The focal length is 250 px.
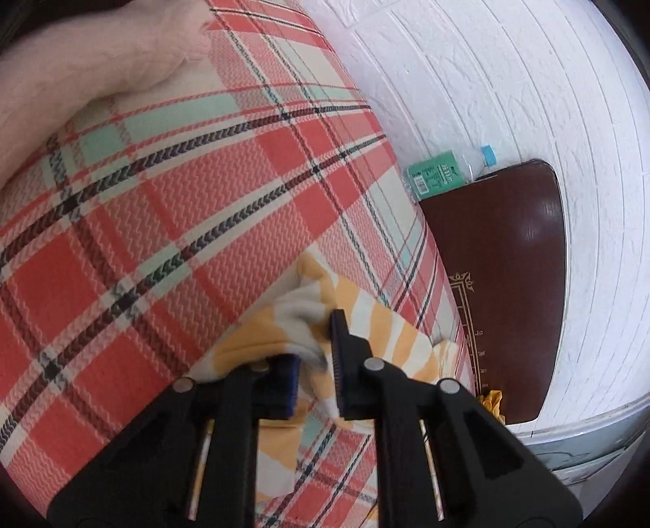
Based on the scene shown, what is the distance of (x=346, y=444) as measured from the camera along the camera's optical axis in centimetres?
15.6

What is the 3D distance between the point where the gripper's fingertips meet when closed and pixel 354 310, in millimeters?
61

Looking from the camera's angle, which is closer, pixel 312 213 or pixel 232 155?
pixel 232 155

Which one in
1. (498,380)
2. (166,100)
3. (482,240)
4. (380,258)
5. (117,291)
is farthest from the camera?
(498,380)

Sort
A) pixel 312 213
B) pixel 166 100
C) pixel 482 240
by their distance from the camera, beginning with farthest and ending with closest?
pixel 482 240
pixel 312 213
pixel 166 100

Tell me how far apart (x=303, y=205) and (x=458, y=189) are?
0.30 metres

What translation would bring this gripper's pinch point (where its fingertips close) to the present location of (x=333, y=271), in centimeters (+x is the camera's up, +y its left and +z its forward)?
(2.4, -1.3, 5.0)

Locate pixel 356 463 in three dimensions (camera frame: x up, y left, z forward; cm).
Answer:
(-17.8, -3.5, 15.8)

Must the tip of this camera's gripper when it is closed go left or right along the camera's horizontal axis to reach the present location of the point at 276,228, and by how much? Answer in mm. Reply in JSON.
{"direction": "left", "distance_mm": 24}

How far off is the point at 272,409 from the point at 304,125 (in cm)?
20.0

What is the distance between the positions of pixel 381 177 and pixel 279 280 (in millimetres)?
194

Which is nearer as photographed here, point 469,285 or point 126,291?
point 126,291

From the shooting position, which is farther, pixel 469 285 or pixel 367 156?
pixel 469 285

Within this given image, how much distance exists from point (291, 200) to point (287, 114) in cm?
7.8

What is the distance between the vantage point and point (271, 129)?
162 mm

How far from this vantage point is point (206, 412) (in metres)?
0.07

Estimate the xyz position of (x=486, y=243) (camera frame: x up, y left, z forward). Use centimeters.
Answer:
(2.2, -29.4, 35.7)

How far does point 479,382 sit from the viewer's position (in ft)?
1.66

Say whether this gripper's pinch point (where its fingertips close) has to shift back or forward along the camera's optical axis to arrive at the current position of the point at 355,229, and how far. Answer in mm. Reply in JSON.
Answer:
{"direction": "forward", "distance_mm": 80}

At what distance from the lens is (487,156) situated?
0.28m

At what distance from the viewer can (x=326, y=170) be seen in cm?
19.8

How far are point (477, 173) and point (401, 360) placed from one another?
28.2 centimetres

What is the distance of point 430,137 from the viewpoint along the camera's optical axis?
1.095ft

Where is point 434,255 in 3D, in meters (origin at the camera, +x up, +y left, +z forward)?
(0.002, -0.187, 0.361)

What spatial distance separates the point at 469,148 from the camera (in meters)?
0.31

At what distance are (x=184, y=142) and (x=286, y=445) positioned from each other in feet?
0.59

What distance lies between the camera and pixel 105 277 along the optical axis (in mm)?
77
